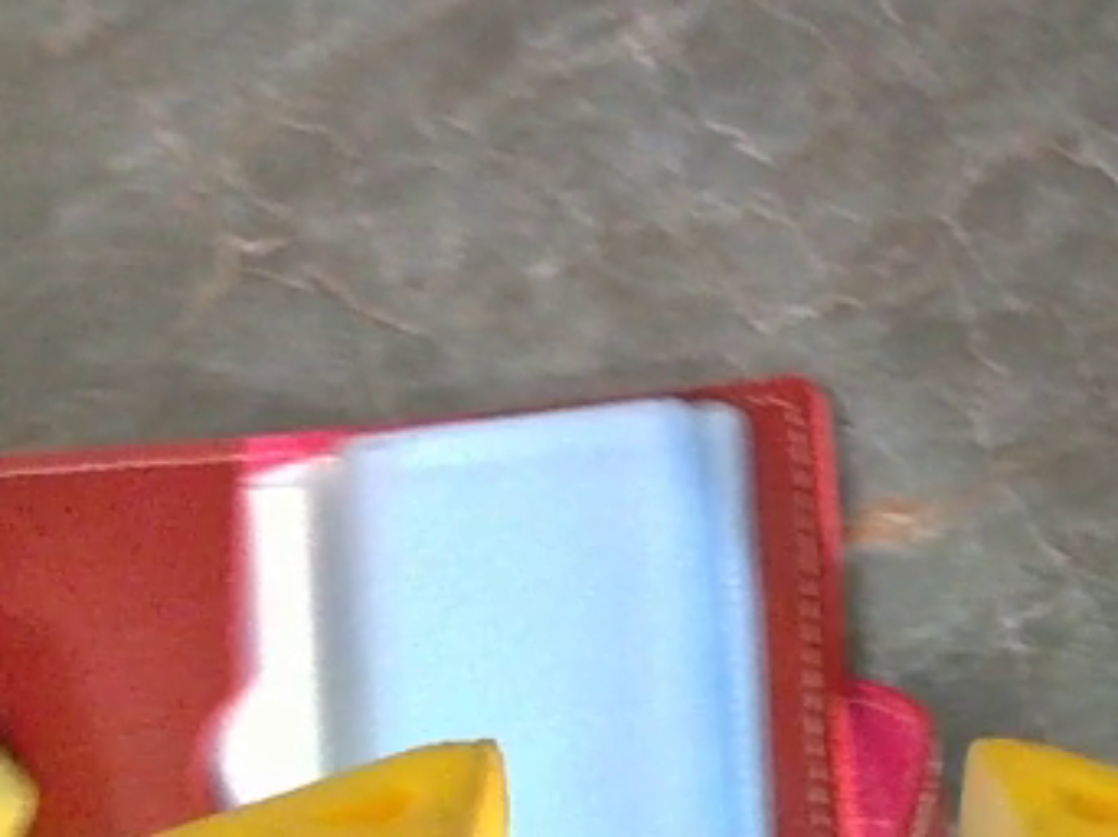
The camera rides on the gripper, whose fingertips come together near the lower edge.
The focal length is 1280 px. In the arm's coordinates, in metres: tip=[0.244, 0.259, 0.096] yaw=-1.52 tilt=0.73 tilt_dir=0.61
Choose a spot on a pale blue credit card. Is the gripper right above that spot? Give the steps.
Pale blue credit card: at (547, 593)
Where the gripper would land: (1006, 673)
Gap right in the image ≈ -0.064 m
Gap up in the image ≈ 0.010 m
Image right, in the arm's axes = (cos(yaw), sin(yaw)) = (cos(-1.52), sin(-1.52)) = (0.051, -0.999)
Image up, in the arm's axes = (-sin(yaw), cos(yaw)) = (0.999, 0.051)
Move = gap right × image right + gap up × image up = -0.064 × (0.051, -0.999) + 0.010 × (0.999, 0.051) = (0.007, 0.064) m
Target = tip + move = (0.244, 0.259) + (0.007, 0.064) = (0.251, 0.323) m
Length of the move = √(0.007² + 0.064²) = 0.064 m
Lined up (within 0.02 m)? 0.064 ≥ 0.02, so no
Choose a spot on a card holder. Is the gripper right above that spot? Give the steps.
Card holder: at (76, 629)
Where the gripper would land: (1006, 673)
Gap right in the image ≈ -0.148 m
Gap up in the image ≈ 0.003 m
Image right, in the arm's axes = (cos(yaw), sin(yaw)) = (cos(-1.52), sin(-1.52)) = (0.051, -0.999)
Image up, in the arm's axes = (-sin(yaw), cos(yaw)) = (0.999, 0.051)
Move = gap right × image right + gap up × image up = -0.148 × (0.051, -0.999) + 0.003 × (0.999, 0.051) = (-0.005, 0.148) m
Target = tip + move = (0.244, 0.259) + (-0.005, 0.148) = (0.239, 0.407) m
Length of the move = √((-0.005)² + 0.148²) = 0.148 m
Lined up (within 0.02 m)? 0.148 ≥ 0.02, so no
